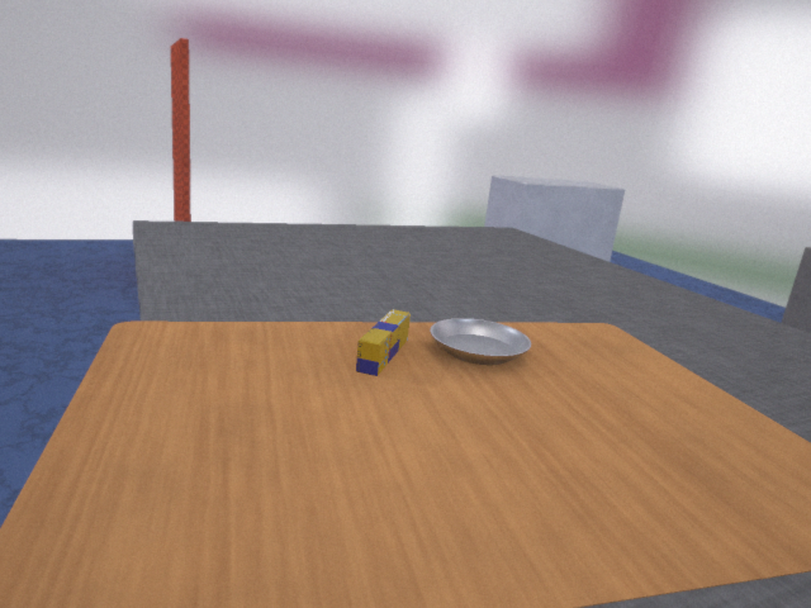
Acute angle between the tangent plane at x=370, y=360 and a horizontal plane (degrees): 90
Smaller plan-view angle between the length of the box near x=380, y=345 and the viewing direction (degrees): 14
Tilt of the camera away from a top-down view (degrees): 72
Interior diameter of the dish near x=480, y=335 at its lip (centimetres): 8
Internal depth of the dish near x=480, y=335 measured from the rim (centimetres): 1
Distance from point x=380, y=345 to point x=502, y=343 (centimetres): 13
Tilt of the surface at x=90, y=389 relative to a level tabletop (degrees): 0
